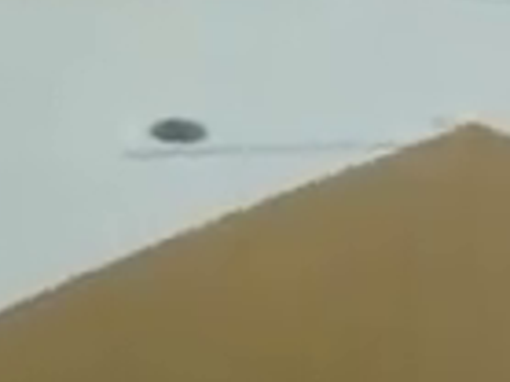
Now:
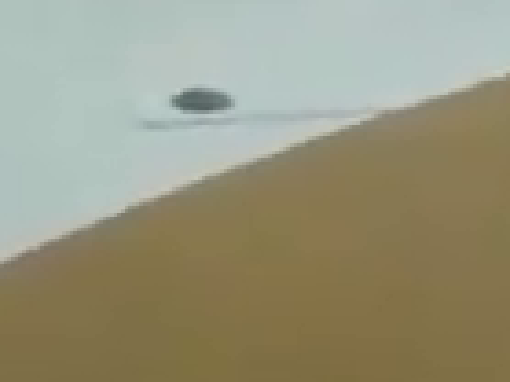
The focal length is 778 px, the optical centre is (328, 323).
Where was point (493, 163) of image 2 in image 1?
[448, 219]
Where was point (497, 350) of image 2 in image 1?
out of view
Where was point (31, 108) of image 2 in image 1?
[19, 132]
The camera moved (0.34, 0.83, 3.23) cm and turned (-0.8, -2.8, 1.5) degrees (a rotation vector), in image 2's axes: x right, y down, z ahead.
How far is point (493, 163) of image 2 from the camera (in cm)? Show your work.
Match in image 1: (448, 219)
Lens distortion: too large to triangulate
Depth by eye ≈ 23.3 cm
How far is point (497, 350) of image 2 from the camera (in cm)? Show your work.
Match in image 1: out of view, so can't triangulate
Depth by eye ≈ 15.6 cm
